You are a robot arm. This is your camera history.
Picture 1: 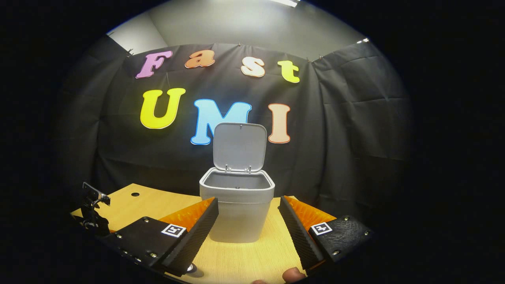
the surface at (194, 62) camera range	25.6 inches
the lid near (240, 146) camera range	18.2 inches
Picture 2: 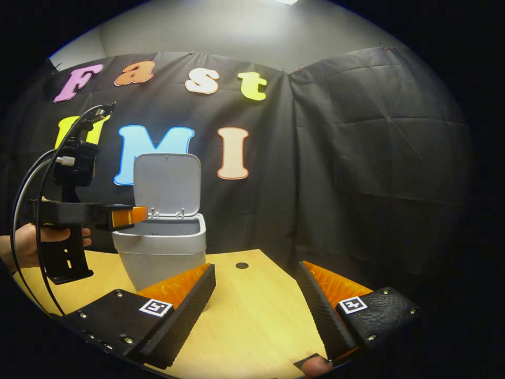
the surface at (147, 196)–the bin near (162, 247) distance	8.5 inches
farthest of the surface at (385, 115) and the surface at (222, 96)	the surface at (222, 96)
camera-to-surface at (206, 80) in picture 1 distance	26.9 inches
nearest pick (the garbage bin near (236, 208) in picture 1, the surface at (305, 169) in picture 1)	the garbage bin near (236, 208) in picture 1
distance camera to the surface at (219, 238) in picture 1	11.7 inches
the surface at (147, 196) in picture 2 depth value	16.4 inches
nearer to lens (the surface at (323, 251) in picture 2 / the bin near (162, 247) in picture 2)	the bin near (162, 247) in picture 2
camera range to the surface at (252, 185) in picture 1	19.0 inches
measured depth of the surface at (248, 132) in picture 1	18.0 inches
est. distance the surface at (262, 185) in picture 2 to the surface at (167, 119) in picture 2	24.7 inches
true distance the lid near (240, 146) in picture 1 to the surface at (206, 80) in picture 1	23.3 inches
